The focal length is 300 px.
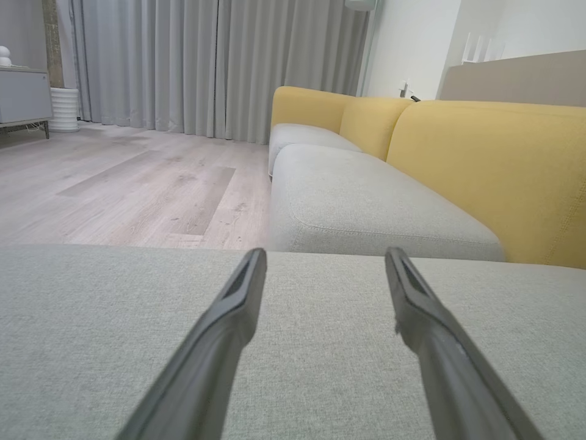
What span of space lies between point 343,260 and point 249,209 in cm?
119.5

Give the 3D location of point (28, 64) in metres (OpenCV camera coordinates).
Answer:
(-2.134, -1.256, 2.554)

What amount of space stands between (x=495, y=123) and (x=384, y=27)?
7.871ft

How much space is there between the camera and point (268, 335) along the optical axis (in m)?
0.255

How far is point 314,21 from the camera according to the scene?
3177mm

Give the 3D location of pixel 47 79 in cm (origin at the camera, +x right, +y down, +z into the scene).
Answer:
(-178.9, -102.3, 231.4)

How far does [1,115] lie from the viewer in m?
1.984

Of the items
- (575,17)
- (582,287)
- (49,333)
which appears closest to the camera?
(49,333)

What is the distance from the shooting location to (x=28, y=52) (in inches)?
99.85

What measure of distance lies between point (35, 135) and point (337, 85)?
9.307ft

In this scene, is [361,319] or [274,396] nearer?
[274,396]

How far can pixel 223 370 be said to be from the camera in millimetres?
67

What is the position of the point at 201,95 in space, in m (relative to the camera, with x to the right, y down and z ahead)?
(-0.977, -1.349, 3.373)

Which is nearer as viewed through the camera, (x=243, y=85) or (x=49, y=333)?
(x=49, y=333)

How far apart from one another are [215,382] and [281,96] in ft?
9.963

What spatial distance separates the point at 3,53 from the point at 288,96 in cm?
206.1

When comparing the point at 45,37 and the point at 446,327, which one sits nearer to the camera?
the point at 446,327

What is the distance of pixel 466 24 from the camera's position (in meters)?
1.565

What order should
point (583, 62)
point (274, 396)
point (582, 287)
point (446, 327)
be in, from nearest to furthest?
point (446, 327) < point (274, 396) < point (582, 287) < point (583, 62)

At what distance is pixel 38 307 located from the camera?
10.67 inches

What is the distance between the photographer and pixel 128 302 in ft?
0.935

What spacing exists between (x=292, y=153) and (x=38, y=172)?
1421 mm

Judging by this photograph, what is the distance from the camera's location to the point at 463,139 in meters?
0.975
